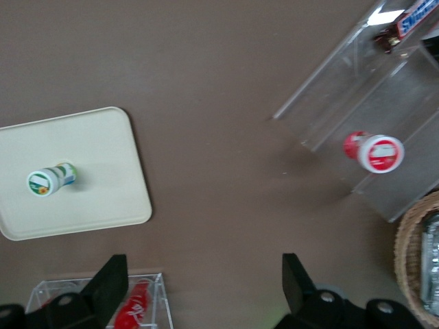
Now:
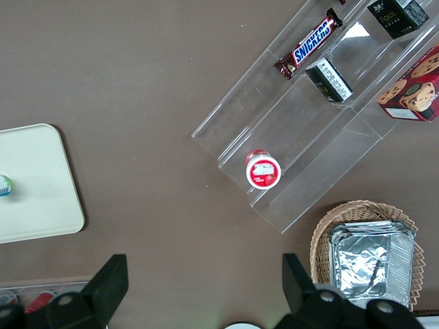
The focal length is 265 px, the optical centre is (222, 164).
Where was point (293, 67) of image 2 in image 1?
[396, 40]
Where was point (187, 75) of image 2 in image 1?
[271, 51]
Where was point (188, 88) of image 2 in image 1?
[271, 66]
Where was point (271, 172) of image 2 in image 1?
[392, 154]
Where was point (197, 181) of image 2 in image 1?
[276, 168]
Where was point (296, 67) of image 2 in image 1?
[401, 39]
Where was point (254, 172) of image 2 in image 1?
[372, 154]
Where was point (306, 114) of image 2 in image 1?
[401, 94]
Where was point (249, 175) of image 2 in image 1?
[365, 157]
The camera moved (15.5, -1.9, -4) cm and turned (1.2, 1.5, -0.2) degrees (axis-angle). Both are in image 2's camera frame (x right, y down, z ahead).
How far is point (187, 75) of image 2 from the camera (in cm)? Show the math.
In image 1: (271, 51)
Lens distortion: small
Without the rotation = (271, 51) rotated by (-1.2, -1.5, 0.2) degrees = (264, 58)
Shift in x = 264 − 187 = 77 px
Pixels from centre = 264 − 222 = 42 px
Depth = (focal length × move right − pixels from centre × move ahead) ÷ shift = (265 × 15.5 − 42 × (-4)) ÷ 77 = (4107.5 − (-168)) ÷ 77 = 4275.5 ÷ 77 = 55.5 cm
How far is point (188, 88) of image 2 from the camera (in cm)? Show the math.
In image 1: (271, 66)
Lens distortion: small
Without the rotation = (271, 66) rotated by (-1.2, -1.5, 0.2) degrees = (264, 73)
Shift in x = 264 − 188 = 76 px
Pixels from centre = 264 − 222 = 42 px
Depth = (focal length × move right − pixels from centre × move ahead) ÷ shift = (265 × 15.5 − 42 × (-4)) ÷ 76 = (4107.5 − (-168)) ÷ 76 = 4275.5 ÷ 76 = 56.3 cm
